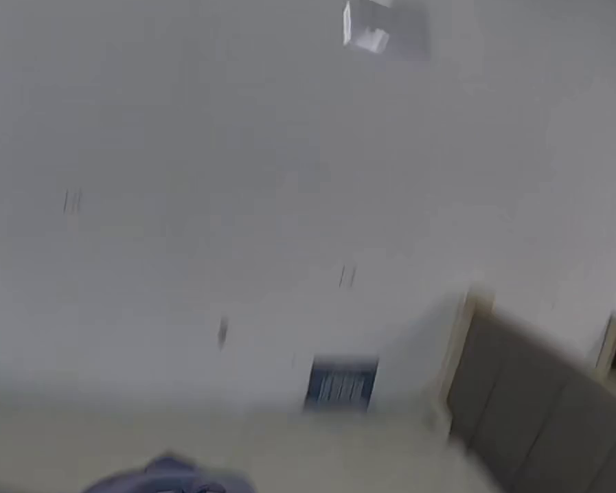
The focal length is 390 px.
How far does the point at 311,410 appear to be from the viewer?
86.2cm

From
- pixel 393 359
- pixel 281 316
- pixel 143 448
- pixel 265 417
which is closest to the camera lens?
pixel 143 448

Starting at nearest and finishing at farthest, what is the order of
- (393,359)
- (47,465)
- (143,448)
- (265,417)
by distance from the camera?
1. (47,465)
2. (143,448)
3. (265,417)
4. (393,359)

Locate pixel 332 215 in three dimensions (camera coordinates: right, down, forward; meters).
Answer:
(0.053, -0.066, 0.859)

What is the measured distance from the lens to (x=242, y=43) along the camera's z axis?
2.485 feet

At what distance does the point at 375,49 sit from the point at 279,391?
32.49 inches

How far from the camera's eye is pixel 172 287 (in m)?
0.783

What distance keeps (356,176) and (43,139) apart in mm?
664

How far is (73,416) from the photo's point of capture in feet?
2.063

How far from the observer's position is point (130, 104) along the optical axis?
2.331 feet

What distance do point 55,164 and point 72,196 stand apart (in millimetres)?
80

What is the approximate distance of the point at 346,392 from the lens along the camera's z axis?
939 millimetres

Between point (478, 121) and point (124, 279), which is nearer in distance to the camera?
point (124, 279)

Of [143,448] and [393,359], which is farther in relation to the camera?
[393,359]

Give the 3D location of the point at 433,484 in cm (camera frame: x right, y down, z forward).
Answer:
(26.4, 41.7, 62.8)

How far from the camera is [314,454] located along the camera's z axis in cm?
68.1

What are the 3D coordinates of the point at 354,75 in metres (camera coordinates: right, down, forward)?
(0.118, -0.374, 0.831)

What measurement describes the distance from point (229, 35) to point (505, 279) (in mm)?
898

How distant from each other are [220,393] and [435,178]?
71.6 cm

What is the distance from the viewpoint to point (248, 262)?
0.822 m

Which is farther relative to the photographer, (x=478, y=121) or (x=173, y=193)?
(x=478, y=121)

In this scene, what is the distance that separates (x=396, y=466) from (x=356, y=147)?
25.66 inches

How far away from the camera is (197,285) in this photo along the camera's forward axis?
79.8 centimetres
